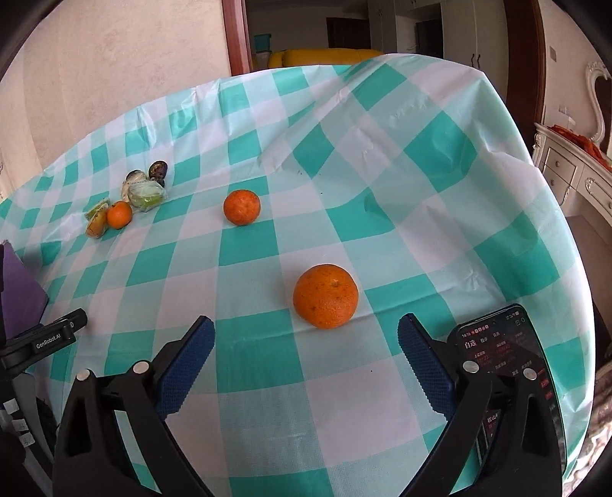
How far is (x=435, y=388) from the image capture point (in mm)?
65

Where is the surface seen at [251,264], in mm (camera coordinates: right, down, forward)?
(-49, 10, 201)

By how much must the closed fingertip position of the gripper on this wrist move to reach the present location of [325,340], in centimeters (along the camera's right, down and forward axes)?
(1.0, 2.0, 1.7)

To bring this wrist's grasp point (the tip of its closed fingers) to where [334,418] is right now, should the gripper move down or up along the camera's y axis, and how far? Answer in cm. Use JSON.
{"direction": "down", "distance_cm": 5.6}

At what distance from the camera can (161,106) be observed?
0.336 metres

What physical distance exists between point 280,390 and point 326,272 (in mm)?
78

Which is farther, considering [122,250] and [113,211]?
[113,211]

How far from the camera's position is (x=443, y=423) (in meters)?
0.093

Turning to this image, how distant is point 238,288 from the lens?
0.602 feet

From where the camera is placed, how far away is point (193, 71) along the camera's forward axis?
0.539 meters

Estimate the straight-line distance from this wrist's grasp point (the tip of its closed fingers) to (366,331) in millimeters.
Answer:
45

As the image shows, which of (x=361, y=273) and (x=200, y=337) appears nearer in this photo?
(x=200, y=337)

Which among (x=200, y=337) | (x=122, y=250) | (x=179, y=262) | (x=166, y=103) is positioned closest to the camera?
(x=200, y=337)

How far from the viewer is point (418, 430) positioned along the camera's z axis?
0.309ft

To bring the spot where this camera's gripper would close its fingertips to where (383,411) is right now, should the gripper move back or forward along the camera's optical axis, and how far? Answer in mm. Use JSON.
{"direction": "back", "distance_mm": 22}

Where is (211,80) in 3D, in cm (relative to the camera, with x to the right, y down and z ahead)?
(-32.0, -57.7, 57.8)

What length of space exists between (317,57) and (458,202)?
1.366 meters

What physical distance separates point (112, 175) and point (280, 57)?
1295 mm

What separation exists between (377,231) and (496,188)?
0.390 feet

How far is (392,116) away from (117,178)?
504 mm

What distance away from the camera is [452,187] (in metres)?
0.163

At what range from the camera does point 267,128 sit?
357 millimetres

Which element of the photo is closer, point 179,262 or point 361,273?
point 361,273

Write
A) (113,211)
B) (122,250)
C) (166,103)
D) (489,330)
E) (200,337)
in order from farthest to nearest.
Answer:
(166,103) → (113,211) → (122,250) → (489,330) → (200,337)

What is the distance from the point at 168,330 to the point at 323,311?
0.124m

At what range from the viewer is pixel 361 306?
0.162m

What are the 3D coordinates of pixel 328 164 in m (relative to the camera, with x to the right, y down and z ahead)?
(0.024, -0.103, 0.259)
